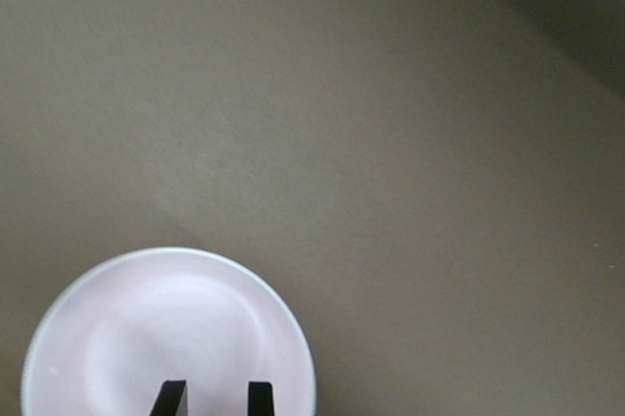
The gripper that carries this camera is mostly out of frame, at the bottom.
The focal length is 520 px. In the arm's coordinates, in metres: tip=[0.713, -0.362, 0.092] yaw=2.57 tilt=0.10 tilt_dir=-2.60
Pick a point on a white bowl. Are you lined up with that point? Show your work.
White bowl: pixel (154, 316)
Going straight down, the gripper lands at: (220, 347)
Error right in the picture ≈ -0.031 m
Error up in the picture ≈ 0.015 m
Picture right, in the arm's axes = (cos(yaw), sin(yaw)) = (cos(2.57), sin(2.57)) = (-0.841, 0.541)
Picture up, in the arm's axes = (-sin(yaw), cos(yaw)) = (-0.541, -0.841)
Move = error right * picture right + error up * picture up = -0.031 * (-0.841, 0.541) + 0.015 * (-0.541, -0.841) = (0.018, -0.029) m
New position = tip + move = (0.713, -0.362) + (0.018, -0.029) = (0.731, -0.391) m
Length of the move = sqrt(0.018^2 + (-0.029)^2) = 0.034 m
Lined up (within 0.02 m)? 0.034 >= 0.02, so no
